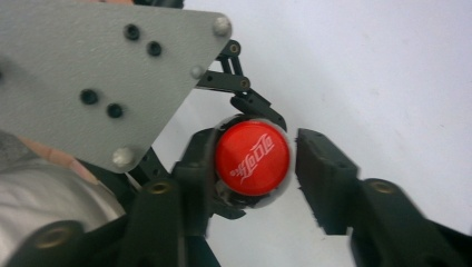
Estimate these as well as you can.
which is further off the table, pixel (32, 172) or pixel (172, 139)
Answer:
Pixel (32, 172)
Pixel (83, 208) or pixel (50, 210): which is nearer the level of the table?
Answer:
Pixel (83, 208)
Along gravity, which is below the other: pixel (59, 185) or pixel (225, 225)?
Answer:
Pixel (225, 225)
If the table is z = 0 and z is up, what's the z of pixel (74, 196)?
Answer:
Approximately 2.6cm
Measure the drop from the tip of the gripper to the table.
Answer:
Approximately 19.3cm
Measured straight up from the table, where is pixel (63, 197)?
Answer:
Approximately 3.4cm
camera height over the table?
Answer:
Approximately 30.6cm
